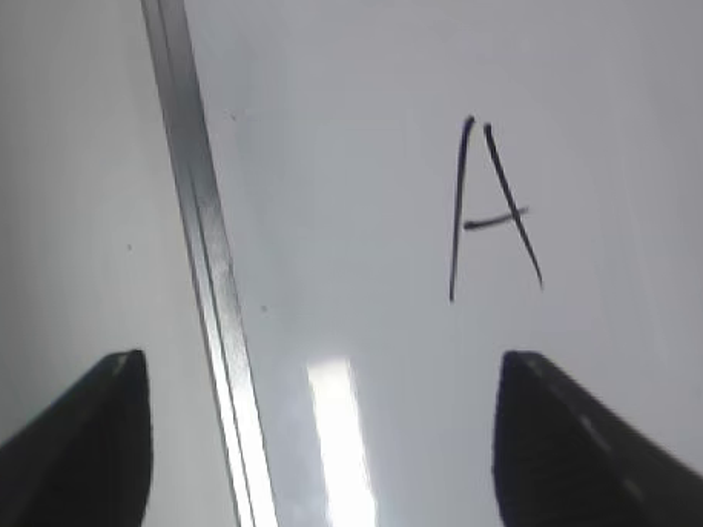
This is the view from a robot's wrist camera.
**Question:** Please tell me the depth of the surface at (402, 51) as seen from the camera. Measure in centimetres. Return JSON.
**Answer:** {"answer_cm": 35.6}

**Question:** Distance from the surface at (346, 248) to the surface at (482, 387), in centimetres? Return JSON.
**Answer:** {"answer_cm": 9.6}

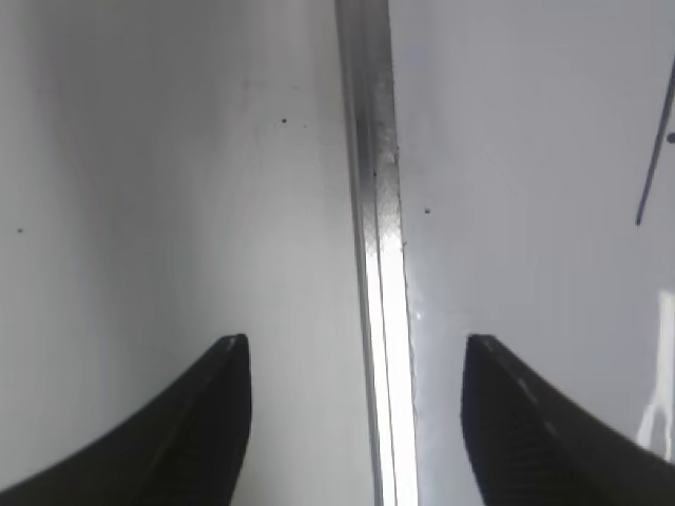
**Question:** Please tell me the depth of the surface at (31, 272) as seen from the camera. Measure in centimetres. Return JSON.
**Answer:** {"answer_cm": 22.2}

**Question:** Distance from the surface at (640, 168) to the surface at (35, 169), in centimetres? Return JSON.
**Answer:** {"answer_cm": 25.6}

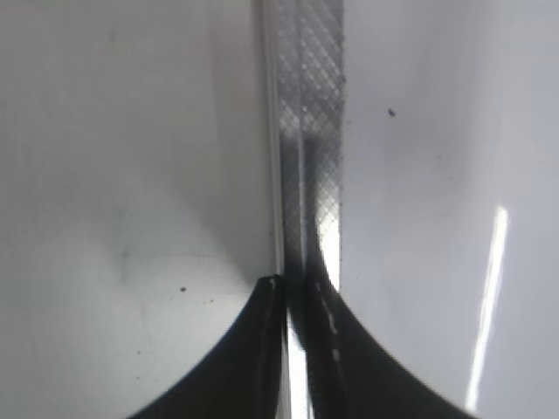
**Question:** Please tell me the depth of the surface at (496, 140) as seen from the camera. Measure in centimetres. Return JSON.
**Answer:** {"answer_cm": 11.9}

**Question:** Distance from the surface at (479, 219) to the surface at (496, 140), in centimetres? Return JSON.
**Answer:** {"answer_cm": 2.3}

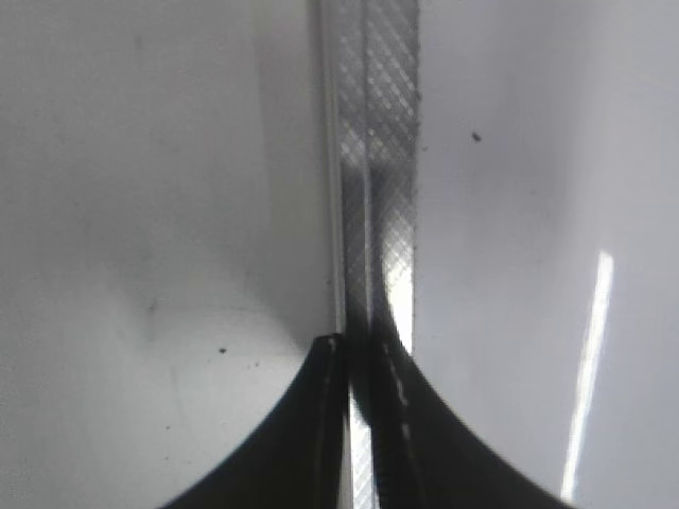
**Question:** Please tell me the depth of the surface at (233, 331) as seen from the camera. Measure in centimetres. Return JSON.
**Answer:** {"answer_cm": 12.0}

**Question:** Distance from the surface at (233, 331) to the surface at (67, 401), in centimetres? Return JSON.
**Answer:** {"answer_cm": 4.1}

